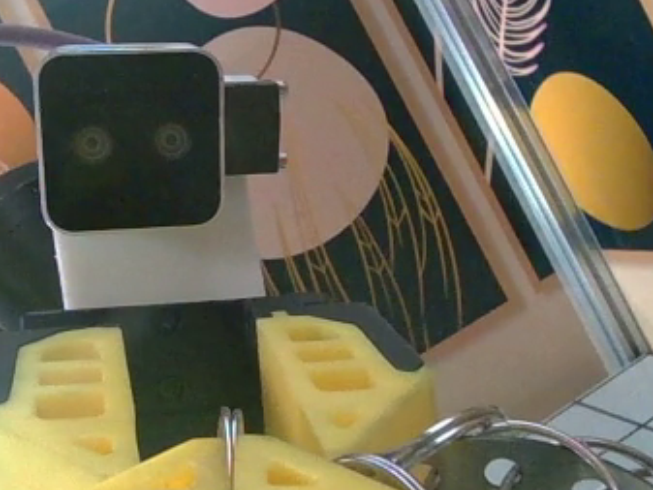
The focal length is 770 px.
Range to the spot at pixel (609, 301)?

About 0.913 m.

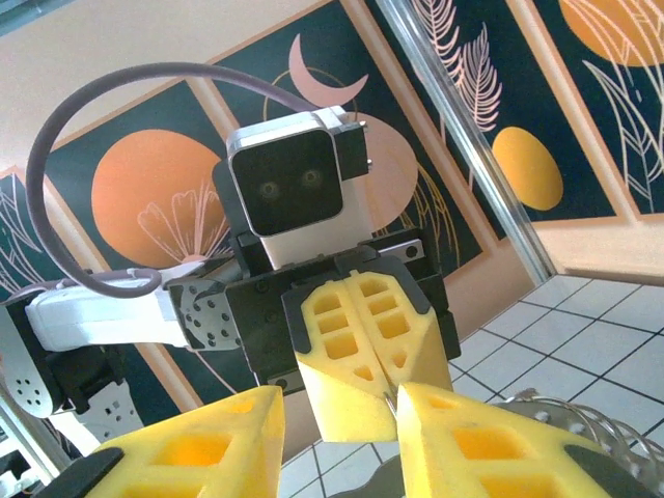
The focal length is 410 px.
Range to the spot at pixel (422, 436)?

About 0.068 m.

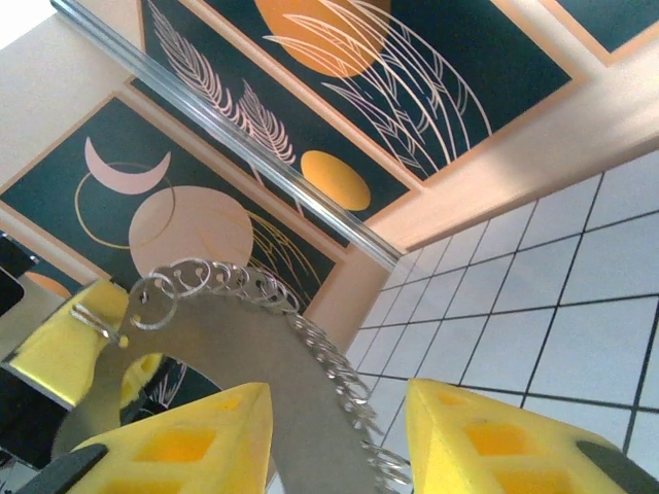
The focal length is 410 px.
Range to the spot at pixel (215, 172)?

About 0.911 m.

